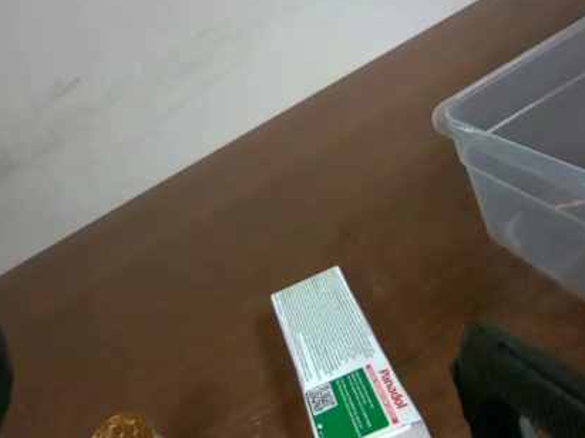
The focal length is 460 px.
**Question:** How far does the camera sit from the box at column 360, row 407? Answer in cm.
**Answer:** 22.6 centimeters

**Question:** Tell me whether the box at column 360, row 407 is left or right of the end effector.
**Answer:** right

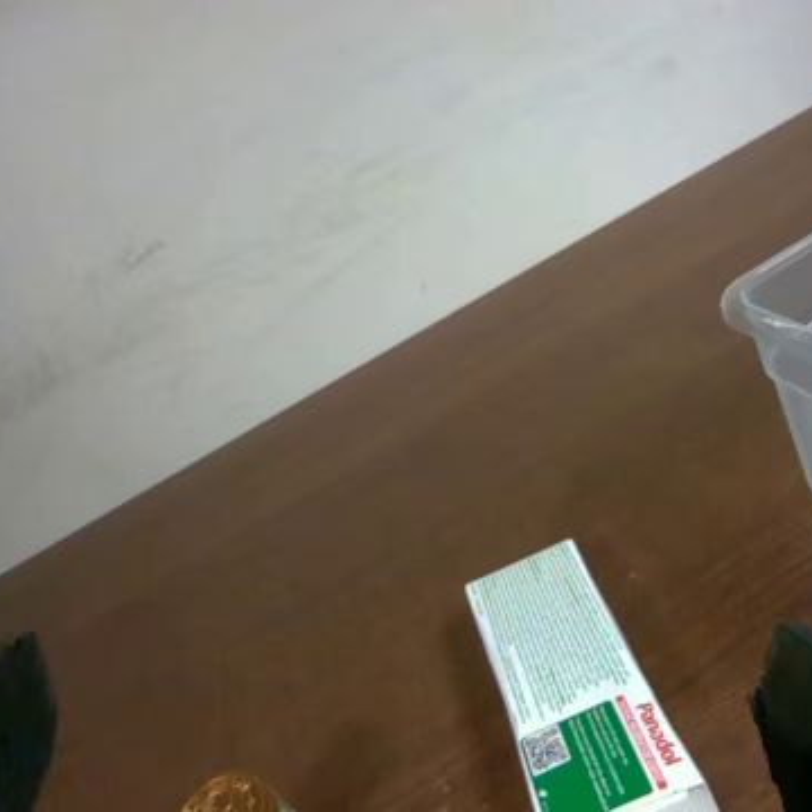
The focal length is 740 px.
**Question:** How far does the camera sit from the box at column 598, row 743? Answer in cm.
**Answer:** 23.3 centimeters

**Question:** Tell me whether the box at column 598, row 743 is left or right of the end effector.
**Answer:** right

